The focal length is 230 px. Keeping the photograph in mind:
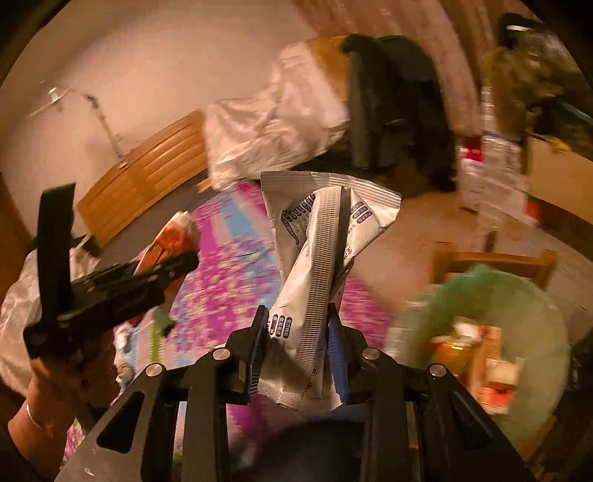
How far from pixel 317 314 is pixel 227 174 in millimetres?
1282

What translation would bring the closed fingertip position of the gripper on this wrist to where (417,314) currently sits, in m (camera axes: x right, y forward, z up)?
(0.159, 0.133, -0.045)

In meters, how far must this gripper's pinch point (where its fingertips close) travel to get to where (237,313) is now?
0.319

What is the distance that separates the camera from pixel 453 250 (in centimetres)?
31.1

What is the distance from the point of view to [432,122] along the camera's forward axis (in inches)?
32.90

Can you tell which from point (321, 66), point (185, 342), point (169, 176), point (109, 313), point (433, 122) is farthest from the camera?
point (169, 176)

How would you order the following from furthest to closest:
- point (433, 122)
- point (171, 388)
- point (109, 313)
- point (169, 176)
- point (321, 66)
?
1. point (169, 176)
2. point (321, 66)
3. point (433, 122)
4. point (109, 313)
5. point (171, 388)

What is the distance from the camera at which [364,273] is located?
1.058 metres

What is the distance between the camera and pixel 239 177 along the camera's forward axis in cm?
119.9

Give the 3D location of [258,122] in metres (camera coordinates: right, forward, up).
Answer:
(-0.246, 1.302, 0.856)

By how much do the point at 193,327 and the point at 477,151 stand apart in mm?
1383

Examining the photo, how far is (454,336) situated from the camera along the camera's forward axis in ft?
0.906

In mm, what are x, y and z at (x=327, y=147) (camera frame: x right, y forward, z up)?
(193, 1313, 666)

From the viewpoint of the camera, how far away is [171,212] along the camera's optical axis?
127.7 cm

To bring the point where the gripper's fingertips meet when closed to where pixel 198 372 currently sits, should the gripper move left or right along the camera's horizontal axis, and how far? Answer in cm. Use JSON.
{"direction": "left", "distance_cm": 3.3}

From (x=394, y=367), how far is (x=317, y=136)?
4.645 feet

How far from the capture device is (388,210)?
0.115 meters

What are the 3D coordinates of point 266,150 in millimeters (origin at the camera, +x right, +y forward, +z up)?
(-172, 1231, 601)

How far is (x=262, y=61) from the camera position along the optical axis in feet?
4.987

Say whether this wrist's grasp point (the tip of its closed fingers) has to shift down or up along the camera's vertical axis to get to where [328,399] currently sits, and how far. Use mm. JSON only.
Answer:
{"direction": "down", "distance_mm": 40}

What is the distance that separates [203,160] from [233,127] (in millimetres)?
589

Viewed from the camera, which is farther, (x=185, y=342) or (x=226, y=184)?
(x=226, y=184)

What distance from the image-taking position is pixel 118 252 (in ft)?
4.115

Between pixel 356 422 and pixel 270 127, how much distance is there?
4.874ft

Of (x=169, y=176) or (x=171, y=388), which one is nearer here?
(x=171, y=388)

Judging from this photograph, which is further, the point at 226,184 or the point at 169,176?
the point at 169,176

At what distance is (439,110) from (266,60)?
1625mm
